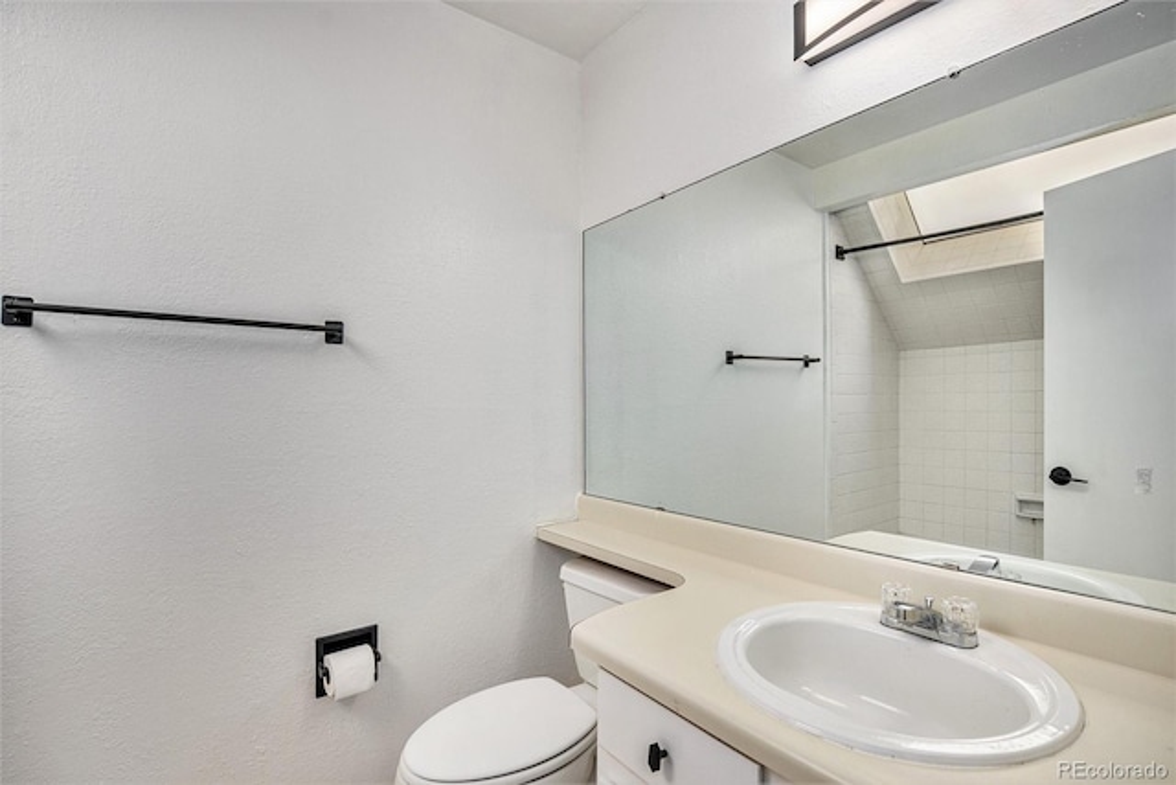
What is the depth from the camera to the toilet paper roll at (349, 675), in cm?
135.0
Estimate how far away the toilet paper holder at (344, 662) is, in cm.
141.4
